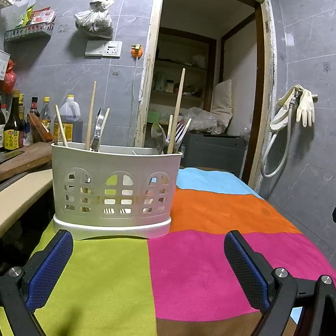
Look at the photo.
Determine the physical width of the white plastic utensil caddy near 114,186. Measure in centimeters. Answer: 17.5 cm
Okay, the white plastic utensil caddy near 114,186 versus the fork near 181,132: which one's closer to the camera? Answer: The white plastic utensil caddy
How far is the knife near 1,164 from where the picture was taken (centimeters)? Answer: 44.6 cm
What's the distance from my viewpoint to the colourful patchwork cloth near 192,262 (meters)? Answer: 0.225 m
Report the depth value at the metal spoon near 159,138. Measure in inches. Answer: 11.2 in
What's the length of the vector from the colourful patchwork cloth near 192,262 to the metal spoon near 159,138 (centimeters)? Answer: 18.6 cm
